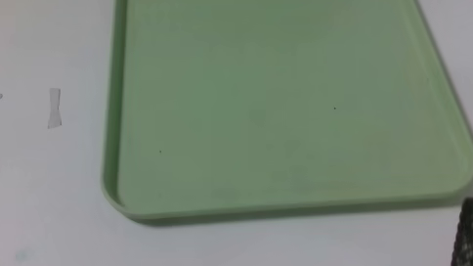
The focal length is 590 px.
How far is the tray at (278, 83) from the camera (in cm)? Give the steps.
Physical span ~ 27.3 cm
Edge pixels: (113, 62), (430, 40)
Apparent span = sqrt((430 - 113)**2 + (62 - 40)**2) = 318 px
Distance from the camera = focal length * physical span / apparent span = 590 * 27.3 / 318 = 50.7 cm
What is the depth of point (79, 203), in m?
0.431
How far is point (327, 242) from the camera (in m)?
0.408
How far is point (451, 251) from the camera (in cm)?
40.3
